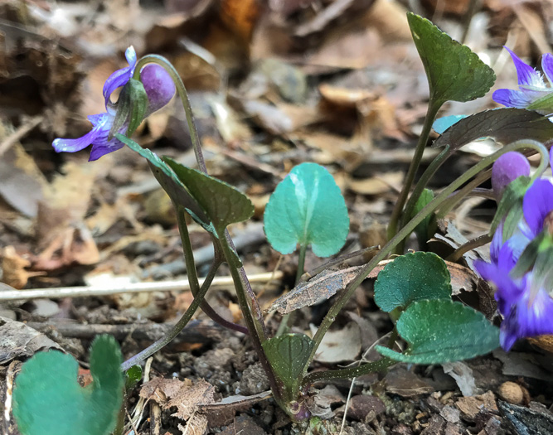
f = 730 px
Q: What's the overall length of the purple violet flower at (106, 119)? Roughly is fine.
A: 1 inch
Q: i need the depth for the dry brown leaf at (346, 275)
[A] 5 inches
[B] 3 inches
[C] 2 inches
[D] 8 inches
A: [A]
